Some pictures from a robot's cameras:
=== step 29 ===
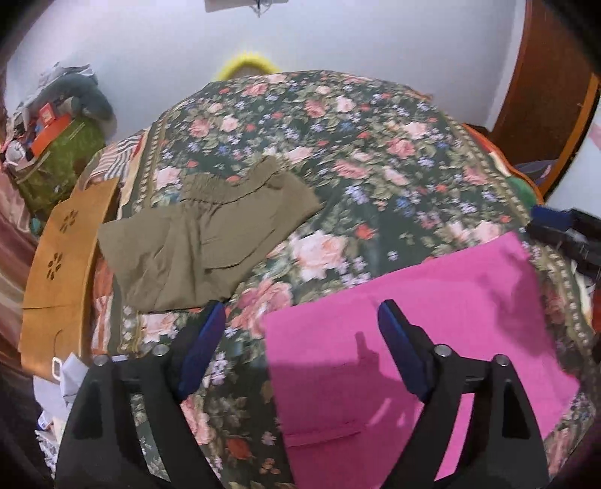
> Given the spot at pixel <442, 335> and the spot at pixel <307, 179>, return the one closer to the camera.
spot at pixel <442, 335>
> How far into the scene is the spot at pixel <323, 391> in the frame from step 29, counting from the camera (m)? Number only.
0.135
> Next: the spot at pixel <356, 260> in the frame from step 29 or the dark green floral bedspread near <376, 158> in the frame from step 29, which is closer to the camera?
spot at pixel <356, 260> in the frame from step 29
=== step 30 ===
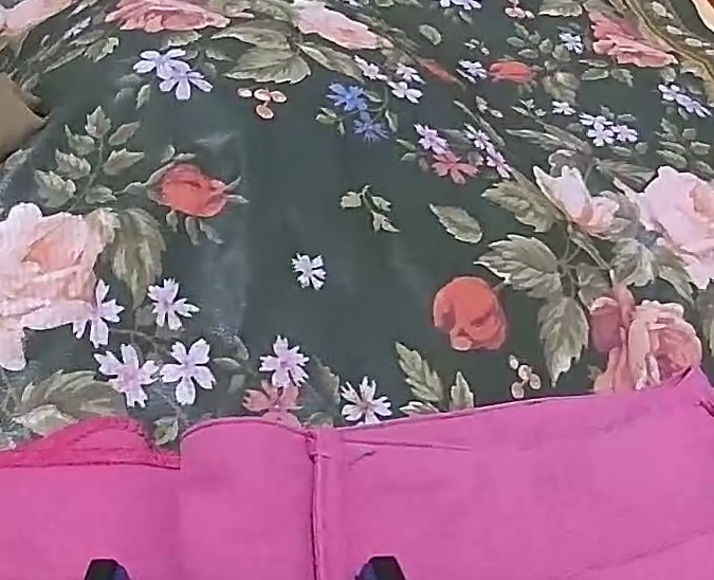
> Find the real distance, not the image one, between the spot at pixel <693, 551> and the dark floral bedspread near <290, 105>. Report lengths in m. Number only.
0.177
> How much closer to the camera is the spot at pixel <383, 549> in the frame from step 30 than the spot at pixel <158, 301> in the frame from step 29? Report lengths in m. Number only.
0.124
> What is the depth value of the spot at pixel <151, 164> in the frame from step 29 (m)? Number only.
0.383
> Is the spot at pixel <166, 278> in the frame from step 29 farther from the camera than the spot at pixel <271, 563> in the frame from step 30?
yes
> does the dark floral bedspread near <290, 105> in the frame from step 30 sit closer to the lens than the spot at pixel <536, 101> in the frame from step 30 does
yes
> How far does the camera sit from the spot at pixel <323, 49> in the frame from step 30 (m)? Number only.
0.242
